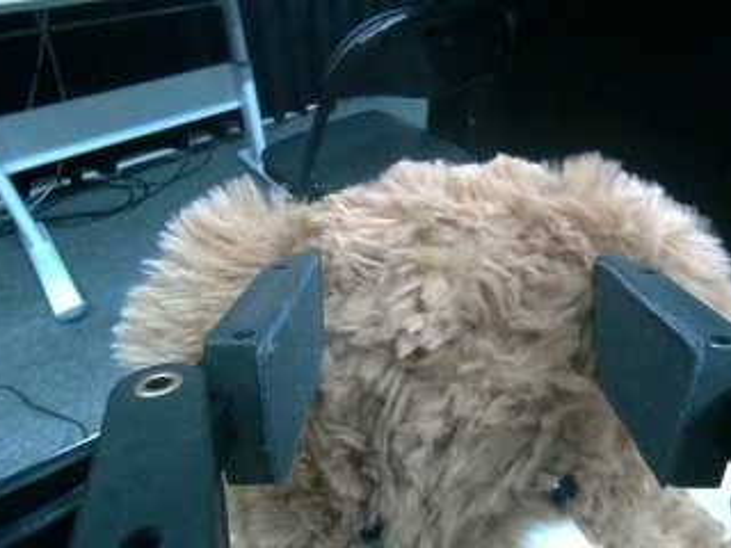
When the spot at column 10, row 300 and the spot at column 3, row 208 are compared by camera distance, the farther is the spot at column 3, row 208.
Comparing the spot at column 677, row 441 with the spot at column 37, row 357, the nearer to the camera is the spot at column 677, row 441.
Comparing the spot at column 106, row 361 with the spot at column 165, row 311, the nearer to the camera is the spot at column 165, row 311.
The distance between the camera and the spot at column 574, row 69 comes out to 1.32m.
